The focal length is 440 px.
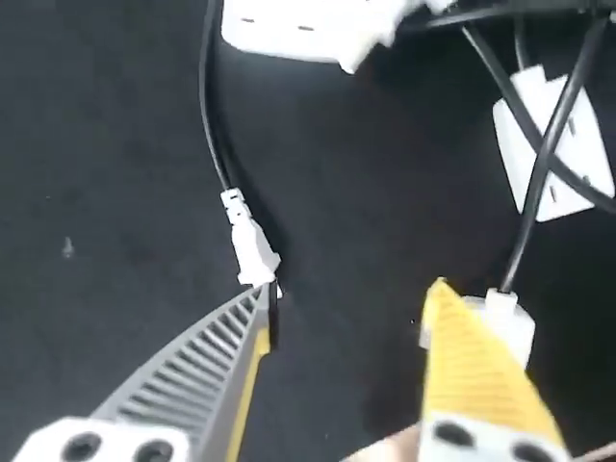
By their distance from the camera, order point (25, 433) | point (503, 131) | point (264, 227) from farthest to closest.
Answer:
1. point (25, 433)
2. point (264, 227)
3. point (503, 131)

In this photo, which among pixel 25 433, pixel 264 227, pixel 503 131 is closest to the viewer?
pixel 503 131

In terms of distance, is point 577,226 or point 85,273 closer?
point 577,226

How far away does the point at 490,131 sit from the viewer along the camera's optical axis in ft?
0.59

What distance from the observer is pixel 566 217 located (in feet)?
0.61

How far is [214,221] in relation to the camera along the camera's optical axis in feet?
0.66

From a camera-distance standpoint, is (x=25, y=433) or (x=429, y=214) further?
(x=25, y=433)

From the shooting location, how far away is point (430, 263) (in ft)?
0.64

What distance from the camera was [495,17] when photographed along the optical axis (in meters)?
0.16

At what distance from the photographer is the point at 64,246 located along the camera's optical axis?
8.25 inches

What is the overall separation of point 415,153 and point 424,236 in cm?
3.7

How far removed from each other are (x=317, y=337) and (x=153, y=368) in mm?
125

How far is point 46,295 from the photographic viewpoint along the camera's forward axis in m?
0.22

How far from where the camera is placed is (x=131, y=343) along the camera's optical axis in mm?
219

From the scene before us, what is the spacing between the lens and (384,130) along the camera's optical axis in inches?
7.27

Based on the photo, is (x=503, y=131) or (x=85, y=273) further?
(x=85, y=273)

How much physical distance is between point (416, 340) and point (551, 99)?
0.12 m

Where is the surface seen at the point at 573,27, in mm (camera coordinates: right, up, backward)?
(106, 76, -168)

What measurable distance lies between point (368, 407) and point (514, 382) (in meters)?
0.14

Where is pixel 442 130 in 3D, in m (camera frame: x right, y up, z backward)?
(0.060, 0.040, -0.182)

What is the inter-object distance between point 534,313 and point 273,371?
0.12 meters

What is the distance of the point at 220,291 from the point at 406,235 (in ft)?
0.29

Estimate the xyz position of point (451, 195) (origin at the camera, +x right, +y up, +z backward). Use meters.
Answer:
(0.066, 0.013, -0.188)
